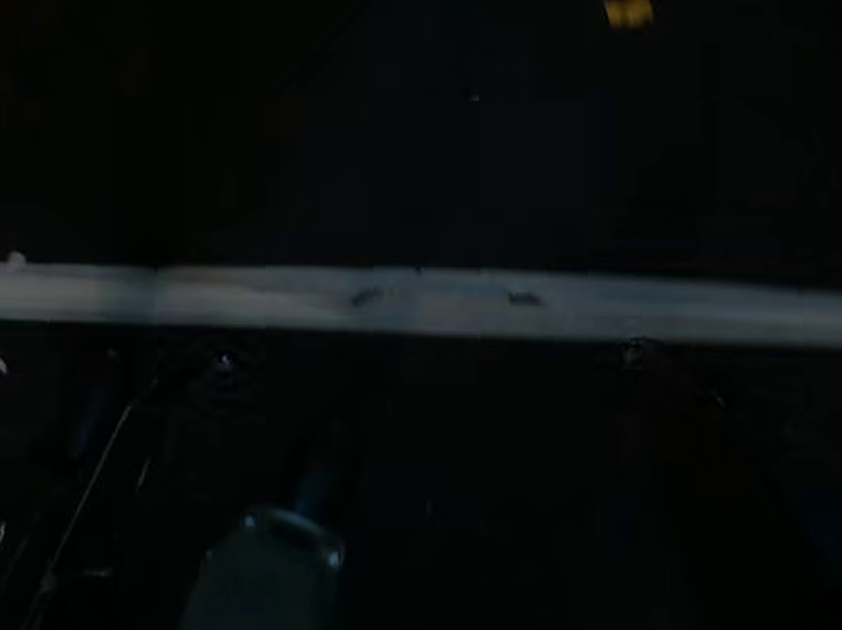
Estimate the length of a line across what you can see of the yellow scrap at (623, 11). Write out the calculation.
True size ≈ 4.7 cm
Edge pixels: (604, 11), (652, 11)
Size in pixels = 652 - 604 = 48 px
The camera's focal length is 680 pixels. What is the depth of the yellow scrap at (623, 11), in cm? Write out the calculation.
Distance = focal length · true size / size in pixels = 680 · 4.7 / 48 = 66.6 cm
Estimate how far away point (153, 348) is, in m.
0.647
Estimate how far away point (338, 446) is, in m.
0.518
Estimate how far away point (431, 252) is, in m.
0.638
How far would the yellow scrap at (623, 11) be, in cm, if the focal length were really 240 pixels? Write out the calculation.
Distance = focal length · true size / size in pixels = 240 · 4.7 / 48 = 23.5 cm
